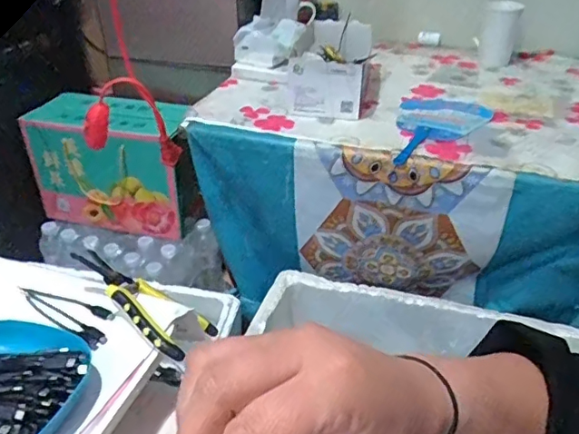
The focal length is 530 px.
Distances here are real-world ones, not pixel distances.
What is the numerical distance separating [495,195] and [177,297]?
21.77 inches

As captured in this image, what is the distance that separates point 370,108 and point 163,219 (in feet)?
1.520

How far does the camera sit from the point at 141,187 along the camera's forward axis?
1021 mm

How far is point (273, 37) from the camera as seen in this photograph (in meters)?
0.982

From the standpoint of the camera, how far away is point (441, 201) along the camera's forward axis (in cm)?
76.8

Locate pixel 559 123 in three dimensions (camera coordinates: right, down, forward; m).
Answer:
(0.432, -0.149, 0.847)

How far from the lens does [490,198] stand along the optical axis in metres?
0.737

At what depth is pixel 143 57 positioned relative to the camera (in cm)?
103.3

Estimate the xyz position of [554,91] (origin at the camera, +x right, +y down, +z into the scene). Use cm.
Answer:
(47.3, -22.5, 94.8)

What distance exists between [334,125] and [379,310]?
0.311 metres

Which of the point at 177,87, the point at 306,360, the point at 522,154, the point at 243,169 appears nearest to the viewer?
the point at 306,360

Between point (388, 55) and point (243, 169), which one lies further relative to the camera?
point (388, 55)

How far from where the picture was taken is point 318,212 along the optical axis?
84.6 centimetres

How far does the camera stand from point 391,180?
0.778m

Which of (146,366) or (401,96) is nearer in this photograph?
(146,366)

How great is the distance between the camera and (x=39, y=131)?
39.95 inches

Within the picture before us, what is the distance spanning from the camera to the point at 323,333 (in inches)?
9.11

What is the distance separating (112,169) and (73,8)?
0.348 m

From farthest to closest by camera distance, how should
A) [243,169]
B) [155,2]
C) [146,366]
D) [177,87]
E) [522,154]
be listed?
[177,87], [155,2], [243,169], [522,154], [146,366]

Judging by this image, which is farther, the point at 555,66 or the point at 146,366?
the point at 555,66

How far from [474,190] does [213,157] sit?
39.7 cm

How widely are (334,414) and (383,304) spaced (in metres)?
0.685

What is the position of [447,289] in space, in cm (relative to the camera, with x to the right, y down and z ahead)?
(26.9, 12.2, 89.9)
